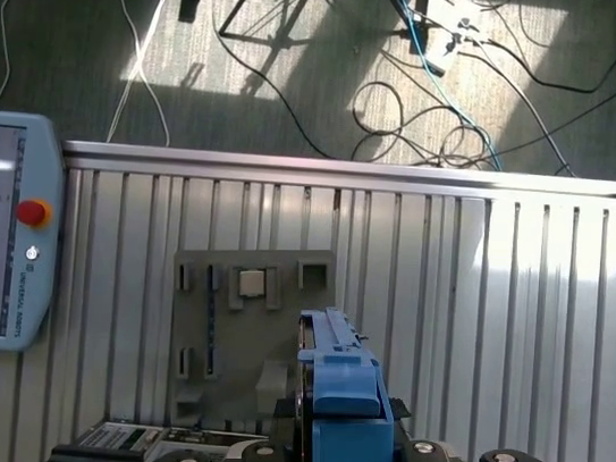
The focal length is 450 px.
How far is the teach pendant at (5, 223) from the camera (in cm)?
55.9
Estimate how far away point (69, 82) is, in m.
1.444
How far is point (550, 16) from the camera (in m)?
1.460
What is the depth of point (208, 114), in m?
1.442
